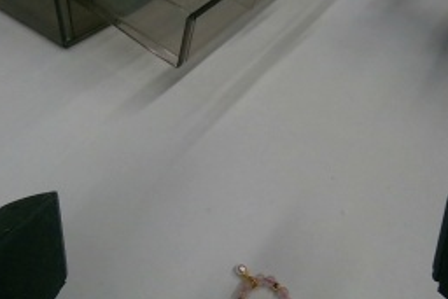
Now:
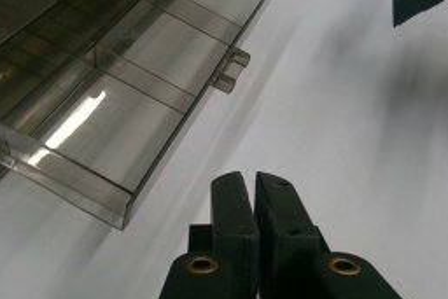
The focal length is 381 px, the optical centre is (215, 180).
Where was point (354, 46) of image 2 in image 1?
[410, 1]
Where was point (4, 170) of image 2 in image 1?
[84, 34]
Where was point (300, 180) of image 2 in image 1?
[346, 87]
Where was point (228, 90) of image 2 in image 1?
out of view
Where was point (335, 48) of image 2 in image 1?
[391, 0]
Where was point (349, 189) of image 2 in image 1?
[394, 101]
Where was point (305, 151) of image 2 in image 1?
[353, 67]
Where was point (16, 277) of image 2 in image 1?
[79, 108]
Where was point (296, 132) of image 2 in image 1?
[346, 52]
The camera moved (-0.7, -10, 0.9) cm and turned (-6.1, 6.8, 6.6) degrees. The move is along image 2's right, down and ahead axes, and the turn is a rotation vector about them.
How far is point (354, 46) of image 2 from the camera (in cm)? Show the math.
Match in image 1: (410, 1)
Lens distortion: small
Without the rotation = (410, 1) rotated by (6.1, -6.8, -6.6) degrees = (342, -60)
Parallax in y = -60 - 46 = -106 px
Pixels from centre = -60 - 180 = -240 px
Depth = (focal length * move down - pixels from centre * move ahead) / parallax = (381 * (-10) - (-240) * 0.9) / (-106) = (-3810 - (-216)) / (-106) = -3594 / (-106) = 33.9 cm
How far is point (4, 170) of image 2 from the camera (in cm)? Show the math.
Match in image 1: (84, 34)
Lens distortion: small
Without the rotation = (84, 34) rotated by (6.1, -6.8, -6.6) degrees = (3, -3)
Parallax in y = -3 - 170 = -173 px
Pixels from centre = -3 - 180 = -183 px
Depth = (focal length * move down - pixels from centre * move ahead) / parallax = (381 * (-10) - (-183) * 0.9) / (-173) = (-3810 - (-164.7)) / (-173) = -3645.3 / (-173) = 21.1 cm
